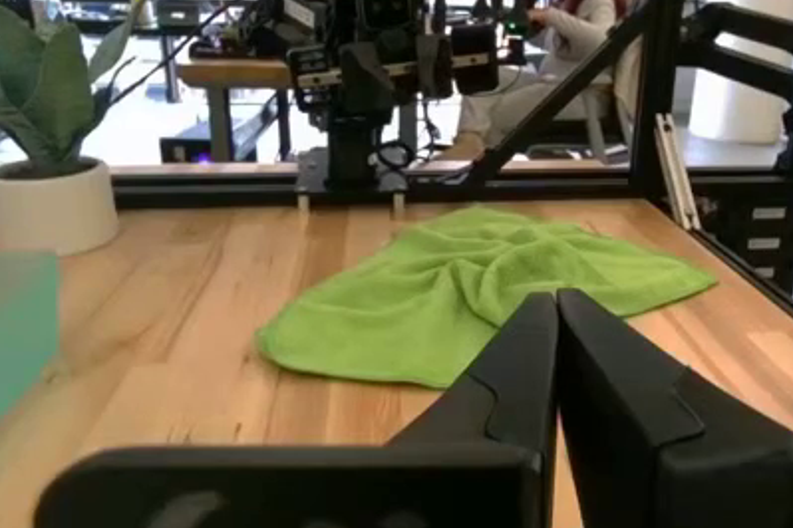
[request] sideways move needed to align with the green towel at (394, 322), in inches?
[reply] From here, 3.3 inches left.
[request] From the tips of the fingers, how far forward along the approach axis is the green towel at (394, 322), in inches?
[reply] About 13.0 inches.
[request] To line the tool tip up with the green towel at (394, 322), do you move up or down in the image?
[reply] It's down.
